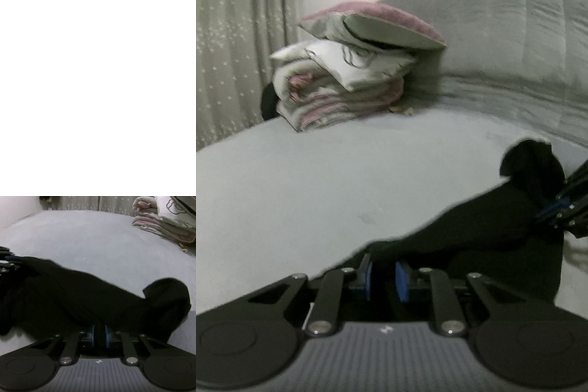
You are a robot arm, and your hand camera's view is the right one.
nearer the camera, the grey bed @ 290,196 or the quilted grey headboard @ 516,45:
the grey bed
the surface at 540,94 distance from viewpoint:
538 millimetres
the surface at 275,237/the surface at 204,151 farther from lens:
the surface at 204,151
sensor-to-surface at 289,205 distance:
335 millimetres
